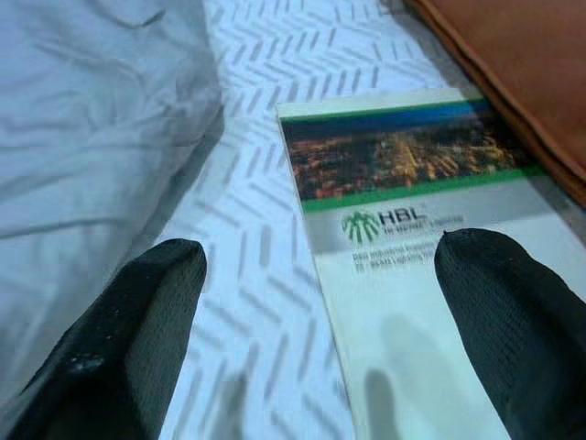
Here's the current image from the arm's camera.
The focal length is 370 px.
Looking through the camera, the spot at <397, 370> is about 215 millimeters away.
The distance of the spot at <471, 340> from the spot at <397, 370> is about 143 millimeters.
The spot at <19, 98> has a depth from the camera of 261 millimeters.
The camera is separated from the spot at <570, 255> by 260 millimeters.
